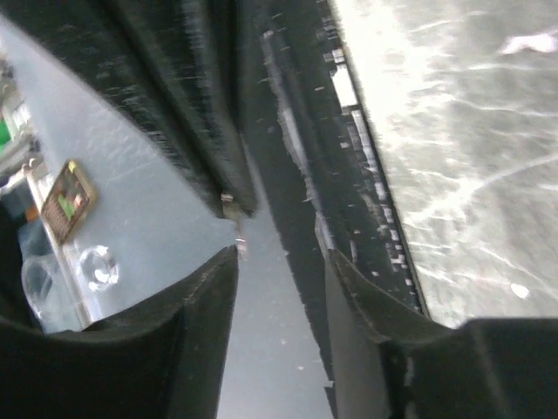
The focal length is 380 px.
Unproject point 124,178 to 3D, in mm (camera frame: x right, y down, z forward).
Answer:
(-202, -41, 503)

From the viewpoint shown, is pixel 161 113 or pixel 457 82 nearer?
pixel 161 113

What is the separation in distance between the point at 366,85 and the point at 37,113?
0.519m

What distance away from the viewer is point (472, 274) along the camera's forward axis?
0.295 metres

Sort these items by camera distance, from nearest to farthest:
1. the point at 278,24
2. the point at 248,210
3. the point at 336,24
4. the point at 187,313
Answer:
the point at 187,313
the point at 248,210
the point at 336,24
the point at 278,24

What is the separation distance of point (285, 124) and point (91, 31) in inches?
10.85

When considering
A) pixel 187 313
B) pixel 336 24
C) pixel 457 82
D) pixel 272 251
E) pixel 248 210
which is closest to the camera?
pixel 187 313

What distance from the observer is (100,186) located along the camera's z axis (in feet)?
1.757

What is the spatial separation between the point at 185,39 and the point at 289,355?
0.384 metres

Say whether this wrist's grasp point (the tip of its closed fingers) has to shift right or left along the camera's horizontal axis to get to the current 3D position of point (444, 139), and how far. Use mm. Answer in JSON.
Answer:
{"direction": "right", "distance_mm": 127}

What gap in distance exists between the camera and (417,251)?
12.41 inches

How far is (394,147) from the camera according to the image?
30.7cm

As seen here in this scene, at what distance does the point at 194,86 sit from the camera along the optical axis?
0.320 feet

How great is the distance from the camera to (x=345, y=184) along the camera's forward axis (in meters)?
0.336

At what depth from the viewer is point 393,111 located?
301 mm

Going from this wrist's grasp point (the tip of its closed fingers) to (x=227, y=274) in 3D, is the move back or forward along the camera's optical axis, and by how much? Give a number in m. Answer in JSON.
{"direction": "back", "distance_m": 0.028}

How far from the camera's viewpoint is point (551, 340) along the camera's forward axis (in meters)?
0.031

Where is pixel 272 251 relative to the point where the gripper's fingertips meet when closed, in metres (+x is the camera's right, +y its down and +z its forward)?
(-0.007, 0.026, 0.245)

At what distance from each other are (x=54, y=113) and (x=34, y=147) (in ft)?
0.266

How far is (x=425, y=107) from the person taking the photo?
0.943 ft

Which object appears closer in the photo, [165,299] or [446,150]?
[165,299]

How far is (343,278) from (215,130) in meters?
0.055

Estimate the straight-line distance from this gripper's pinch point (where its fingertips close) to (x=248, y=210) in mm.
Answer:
28

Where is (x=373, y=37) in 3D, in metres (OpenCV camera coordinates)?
(0.076, -0.137, 0.297)

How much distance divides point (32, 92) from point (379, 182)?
0.545m

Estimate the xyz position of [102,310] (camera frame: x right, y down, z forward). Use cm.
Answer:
(-28.0, 16.0, 61.0)
